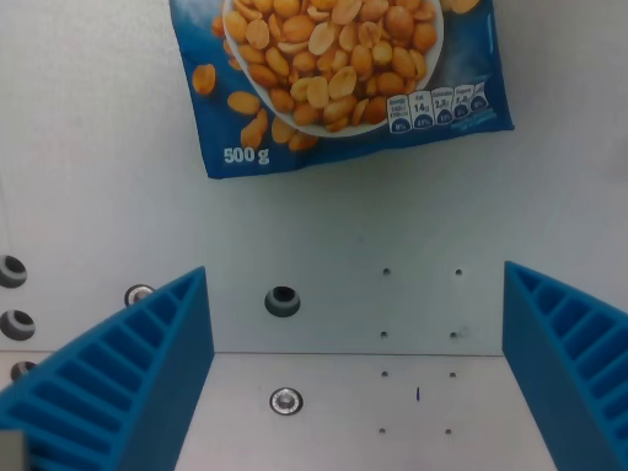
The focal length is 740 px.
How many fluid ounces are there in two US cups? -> 16 fluid ounces
How far back from the lens is the point at (x=482, y=7)? -> Around 300mm
What's the distance from my viewpoint to the point at (x=164, y=30)? -> Around 324mm
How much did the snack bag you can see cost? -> I can't tell what it cost, as no price is visible in the photo.
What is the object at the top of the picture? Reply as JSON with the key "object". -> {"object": "bag of peanuts"}
Looking at this photo, is the point at (x=101, y=148) farther from the camera than the peanut bag at (x=334, y=44)? Write 1 for yes and 0 for no. -> 1
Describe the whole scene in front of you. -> A blue bag with nuts pictured on it lies on a pale, flat surface with a seam running across it. The surface has several small holes and some round fittings, mostly in the lower half of the view. Two blue ribbed gripper fingers reach in from the lower left and lower right.
